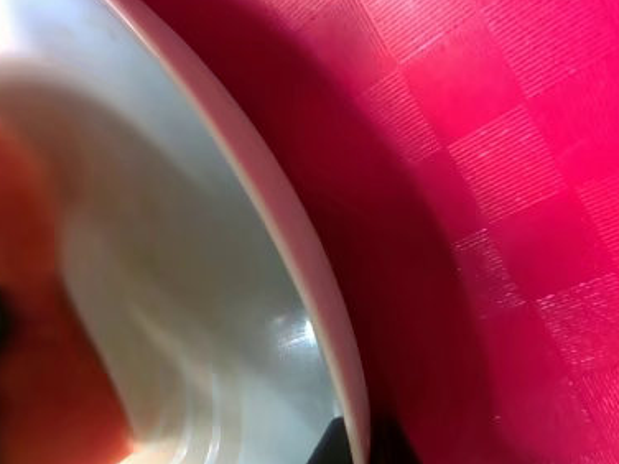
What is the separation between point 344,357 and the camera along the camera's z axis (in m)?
0.082

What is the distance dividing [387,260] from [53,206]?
6.9 cm

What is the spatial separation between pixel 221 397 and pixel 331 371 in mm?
34

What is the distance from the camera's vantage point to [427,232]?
7.7 centimetres

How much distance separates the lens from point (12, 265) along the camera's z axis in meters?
0.110

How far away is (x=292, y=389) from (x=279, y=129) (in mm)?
45

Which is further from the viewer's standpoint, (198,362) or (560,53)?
(198,362)

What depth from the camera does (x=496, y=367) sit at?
0.258ft

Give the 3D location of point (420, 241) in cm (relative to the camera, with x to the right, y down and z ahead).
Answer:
(1.7, 0.1, 7.9)

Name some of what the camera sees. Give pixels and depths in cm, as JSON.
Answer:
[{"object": "pale plate", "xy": [173, 329], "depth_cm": 10.6}]

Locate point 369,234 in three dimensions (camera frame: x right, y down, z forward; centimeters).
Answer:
(0.9, 0.0, 8.2)

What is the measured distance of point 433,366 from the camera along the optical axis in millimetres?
84

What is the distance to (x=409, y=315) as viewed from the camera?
83mm

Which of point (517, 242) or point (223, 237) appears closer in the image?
point (517, 242)

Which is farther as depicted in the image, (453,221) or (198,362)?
(198,362)

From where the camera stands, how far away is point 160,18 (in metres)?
0.086

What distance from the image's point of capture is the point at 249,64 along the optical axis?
0.273ft

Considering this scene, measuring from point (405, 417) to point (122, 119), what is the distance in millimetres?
70
